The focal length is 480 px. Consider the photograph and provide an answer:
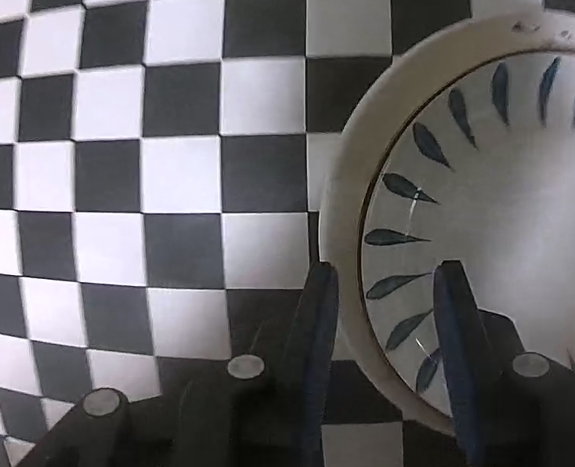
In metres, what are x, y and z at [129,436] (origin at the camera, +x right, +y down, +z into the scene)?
(-0.029, 0.036, 0.076)

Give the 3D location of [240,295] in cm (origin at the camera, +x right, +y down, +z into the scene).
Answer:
(-2.4, 3.1, 24.3)

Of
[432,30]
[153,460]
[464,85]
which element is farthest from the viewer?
[432,30]

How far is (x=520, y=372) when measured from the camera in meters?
0.073

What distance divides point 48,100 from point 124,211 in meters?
0.079

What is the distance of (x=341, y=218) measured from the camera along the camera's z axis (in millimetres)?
194

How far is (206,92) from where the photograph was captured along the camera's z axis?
0.232 metres

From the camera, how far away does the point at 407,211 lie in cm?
19.8

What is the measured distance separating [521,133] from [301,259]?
0.394ft

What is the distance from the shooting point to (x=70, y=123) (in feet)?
0.797

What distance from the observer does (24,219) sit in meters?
0.252

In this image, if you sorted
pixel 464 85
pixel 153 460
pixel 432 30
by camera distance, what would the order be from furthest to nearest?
pixel 432 30 → pixel 464 85 → pixel 153 460

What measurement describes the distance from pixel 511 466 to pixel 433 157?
0.148m

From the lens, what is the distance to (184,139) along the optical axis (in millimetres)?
236

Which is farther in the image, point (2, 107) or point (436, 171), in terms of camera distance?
point (2, 107)

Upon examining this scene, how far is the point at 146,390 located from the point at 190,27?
19.8cm

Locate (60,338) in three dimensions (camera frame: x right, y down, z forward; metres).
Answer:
(-0.136, 0.066, 0.259)

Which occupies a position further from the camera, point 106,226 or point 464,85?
point 106,226

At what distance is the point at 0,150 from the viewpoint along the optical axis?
0.251 m

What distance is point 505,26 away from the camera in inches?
6.81

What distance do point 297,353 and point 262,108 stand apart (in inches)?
6.31

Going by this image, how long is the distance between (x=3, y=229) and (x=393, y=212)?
0.740 feet

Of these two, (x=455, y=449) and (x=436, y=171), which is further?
(x=455, y=449)
